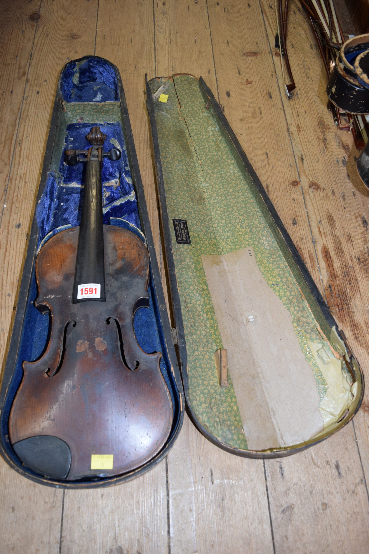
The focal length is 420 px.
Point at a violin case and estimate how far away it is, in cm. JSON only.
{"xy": [240, 290], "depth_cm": 68.3}
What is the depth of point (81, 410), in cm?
50.3
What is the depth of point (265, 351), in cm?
63.5
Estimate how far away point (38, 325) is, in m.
0.617
